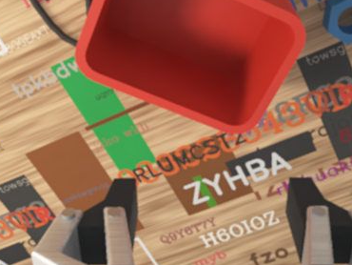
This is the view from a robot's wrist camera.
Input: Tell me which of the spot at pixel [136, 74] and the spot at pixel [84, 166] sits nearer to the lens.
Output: The spot at pixel [136, 74]
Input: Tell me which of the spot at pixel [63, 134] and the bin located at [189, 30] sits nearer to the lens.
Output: The bin located at [189, 30]
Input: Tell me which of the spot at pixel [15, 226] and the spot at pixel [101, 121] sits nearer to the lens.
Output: The spot at pixel [101, 121]
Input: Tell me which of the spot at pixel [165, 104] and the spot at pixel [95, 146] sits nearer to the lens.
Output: The spot at pixel [165, 104]
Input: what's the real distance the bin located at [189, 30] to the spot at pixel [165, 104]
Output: 6.4 cm
